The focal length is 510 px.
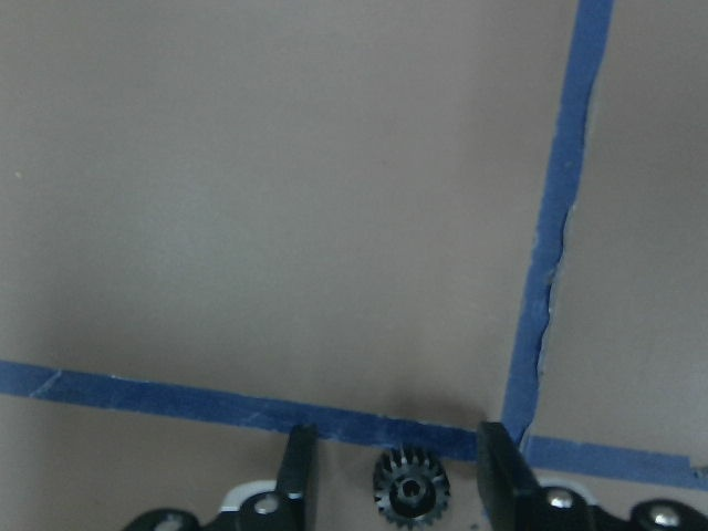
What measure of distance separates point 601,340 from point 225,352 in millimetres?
112

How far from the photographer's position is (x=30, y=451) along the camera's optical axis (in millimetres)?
155

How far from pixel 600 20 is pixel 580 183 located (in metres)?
0.046

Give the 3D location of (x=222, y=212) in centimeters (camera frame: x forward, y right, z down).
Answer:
(14.9, -3.9, -1.6)

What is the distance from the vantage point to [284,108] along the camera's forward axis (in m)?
0.147

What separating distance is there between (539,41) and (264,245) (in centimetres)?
9.8

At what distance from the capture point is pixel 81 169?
0.485 feet

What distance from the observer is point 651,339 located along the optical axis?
15.3 cm

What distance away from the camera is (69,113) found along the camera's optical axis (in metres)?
0.147

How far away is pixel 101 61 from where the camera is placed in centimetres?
14.6

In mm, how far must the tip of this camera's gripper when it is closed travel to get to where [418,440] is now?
10

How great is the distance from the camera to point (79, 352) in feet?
0.500

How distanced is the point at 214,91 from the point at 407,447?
11.9 centimetres

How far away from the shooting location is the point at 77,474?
0.155 m

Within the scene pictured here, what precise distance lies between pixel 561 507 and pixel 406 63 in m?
0.119

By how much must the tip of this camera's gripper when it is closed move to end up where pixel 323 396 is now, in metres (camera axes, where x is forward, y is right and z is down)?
(-0.006, -0.022, -0.019)

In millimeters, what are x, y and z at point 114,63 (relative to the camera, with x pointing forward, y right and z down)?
(146, -69, -58)

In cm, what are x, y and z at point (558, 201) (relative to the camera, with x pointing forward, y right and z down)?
(14.9, 5.9, -1.9)

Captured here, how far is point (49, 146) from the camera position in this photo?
0.147 metres

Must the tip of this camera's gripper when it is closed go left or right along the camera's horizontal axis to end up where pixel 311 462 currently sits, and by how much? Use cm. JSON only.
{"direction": "left", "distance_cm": 2.5}

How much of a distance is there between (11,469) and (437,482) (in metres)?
0.129
